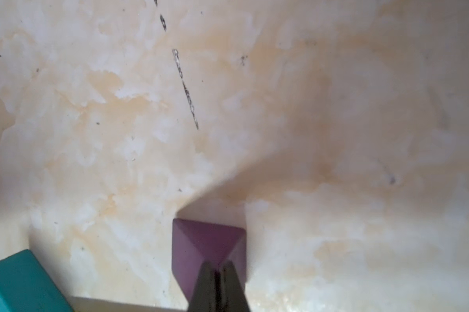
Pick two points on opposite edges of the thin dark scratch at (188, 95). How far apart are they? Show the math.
Physical size ≈ 4.4 cm
Endpoints: (174, 48), (198, 129)
Size in pixels = √((198 - 174)² + (129 - 48)²) = 84 px
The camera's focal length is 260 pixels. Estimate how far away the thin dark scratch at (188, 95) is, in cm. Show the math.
Distance = focal length × physical size / size in pixels = 260 × 4.4 / 84 = 13.6 cm
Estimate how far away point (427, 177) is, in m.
0.104
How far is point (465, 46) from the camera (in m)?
0.097
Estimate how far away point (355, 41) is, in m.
0.111
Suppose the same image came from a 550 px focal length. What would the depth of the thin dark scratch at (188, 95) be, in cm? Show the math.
Distance = focal length × physical size / size in pixels = 550 × 4.4 / 84 = 28.8 cm
